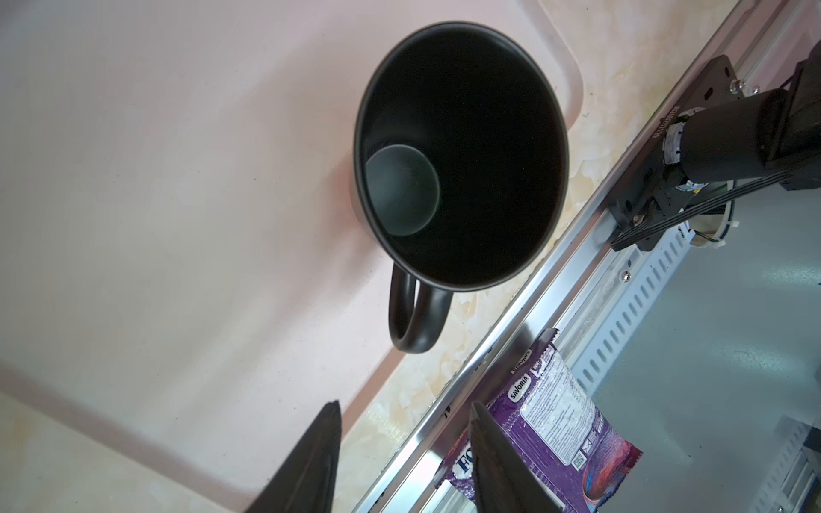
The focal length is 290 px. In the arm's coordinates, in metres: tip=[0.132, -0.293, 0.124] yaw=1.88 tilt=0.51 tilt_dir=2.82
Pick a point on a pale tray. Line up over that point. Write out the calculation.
Pale tray: at (177, 177)
Spot straight below the gripper: (357, 320)
Gap right in the picture: about -0.099 m
Gap up in the picture: about 0.086 m
Picture right, in the arm's axes = (cos(yaw), sin(yaw)) = (cos(1.88), sin(1.88)) = (-0.304, 0.953)
Picture up, in the arm's axes = (-sin(yaw), cos(yaw)) = (-0.953, -0.304)
Move = gap right * picture right + gap up * picture up = -0.099 * (-0.304, 0.953) + 0.086 * (-0.953, -0.304) = (-0.052, -0.120) m
Target = tip + move = (0.132, -0.293) + (-0.052, -0.120) = (0.080, -0.413) m
Length of the move = sqrt((-0.052)^2 + (-0.120)^2) = 0.131 m
Lined up to begin with (within 0.02 m)? 0.131 >= 0.02, so no
